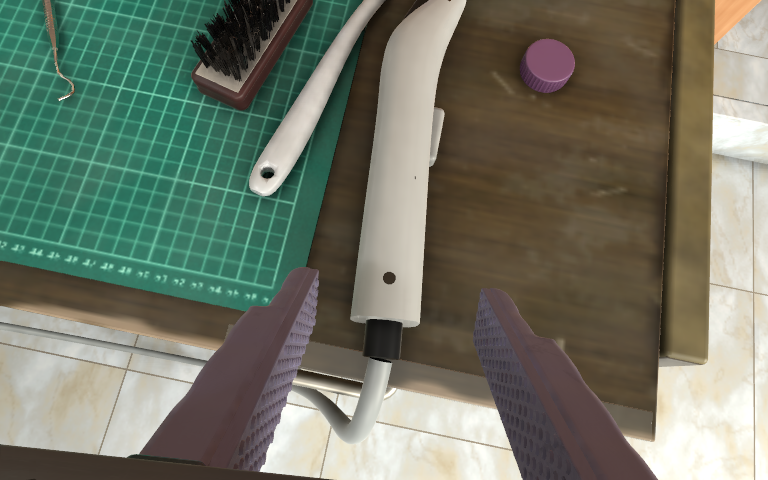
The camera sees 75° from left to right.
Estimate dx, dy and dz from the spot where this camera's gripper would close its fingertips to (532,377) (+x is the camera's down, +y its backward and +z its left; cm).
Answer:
(1.0, 7.2, -3.4)

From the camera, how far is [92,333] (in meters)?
0.959

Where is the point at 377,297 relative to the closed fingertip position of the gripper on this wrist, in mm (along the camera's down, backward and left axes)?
(1, -35, 8)

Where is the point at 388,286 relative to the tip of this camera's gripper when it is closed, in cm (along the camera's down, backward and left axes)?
(-0.4, -3.7, 0.3)

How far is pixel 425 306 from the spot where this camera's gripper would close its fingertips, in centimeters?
7.4

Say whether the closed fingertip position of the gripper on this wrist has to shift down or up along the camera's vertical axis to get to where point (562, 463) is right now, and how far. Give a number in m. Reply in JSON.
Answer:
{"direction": "down", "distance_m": 0.020}

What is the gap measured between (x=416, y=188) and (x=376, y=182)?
21 millimetres

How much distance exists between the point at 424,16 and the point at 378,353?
0.194 m

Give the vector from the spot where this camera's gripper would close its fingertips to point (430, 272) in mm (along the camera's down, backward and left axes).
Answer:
(-9, -77, -21)

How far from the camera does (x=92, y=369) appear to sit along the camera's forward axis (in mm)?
941

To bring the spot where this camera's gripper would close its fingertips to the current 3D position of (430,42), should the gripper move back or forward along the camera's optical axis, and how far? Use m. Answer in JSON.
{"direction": "forward", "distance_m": 0.079}

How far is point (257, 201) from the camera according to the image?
28.7cm

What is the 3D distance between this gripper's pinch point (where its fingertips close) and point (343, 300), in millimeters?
76

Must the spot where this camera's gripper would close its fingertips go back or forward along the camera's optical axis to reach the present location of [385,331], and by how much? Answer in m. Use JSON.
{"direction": "forward", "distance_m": 0.040}

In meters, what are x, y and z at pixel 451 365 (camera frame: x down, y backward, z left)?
(0.068, -0.270, -0.036)

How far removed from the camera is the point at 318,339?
0.887 feet

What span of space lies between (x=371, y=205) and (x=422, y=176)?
0.032 m

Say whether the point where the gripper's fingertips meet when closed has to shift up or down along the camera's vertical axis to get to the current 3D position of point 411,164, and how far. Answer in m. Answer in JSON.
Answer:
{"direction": "up", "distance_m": 0.067}

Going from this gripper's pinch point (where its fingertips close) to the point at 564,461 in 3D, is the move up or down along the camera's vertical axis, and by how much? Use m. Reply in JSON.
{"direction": "down", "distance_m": 0.019}

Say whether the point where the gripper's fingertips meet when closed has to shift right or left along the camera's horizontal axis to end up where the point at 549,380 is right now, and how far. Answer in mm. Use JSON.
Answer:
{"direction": "right", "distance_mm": 38}
